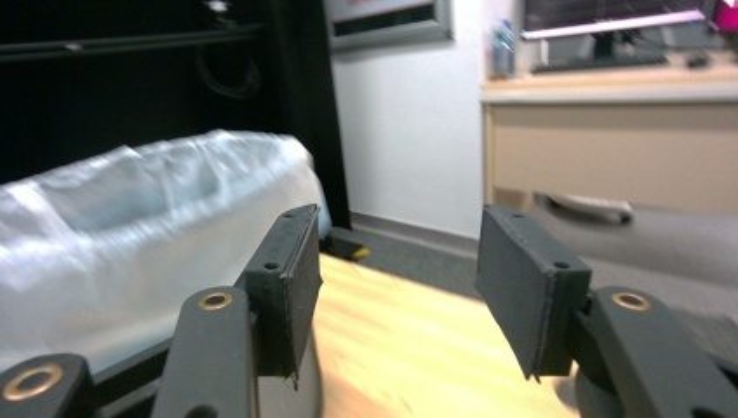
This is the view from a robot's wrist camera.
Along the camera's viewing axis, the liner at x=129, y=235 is 0.2 metres out.
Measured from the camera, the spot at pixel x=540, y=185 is 1.4 metres away.
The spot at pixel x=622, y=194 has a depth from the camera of 1.3 metres.
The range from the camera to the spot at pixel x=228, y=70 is 1.5 metres.
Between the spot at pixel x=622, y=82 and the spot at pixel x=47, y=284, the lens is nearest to the spot at pixel x=47, y=284.
